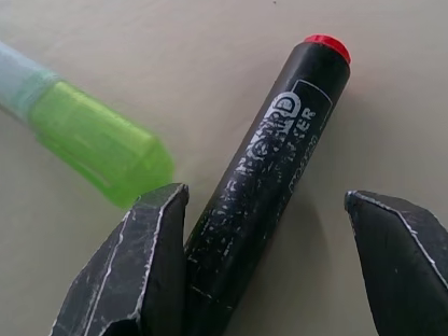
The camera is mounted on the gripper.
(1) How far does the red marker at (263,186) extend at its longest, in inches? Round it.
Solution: 3in
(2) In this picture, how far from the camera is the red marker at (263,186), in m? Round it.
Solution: 0.10m
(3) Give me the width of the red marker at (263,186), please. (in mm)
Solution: 17mm
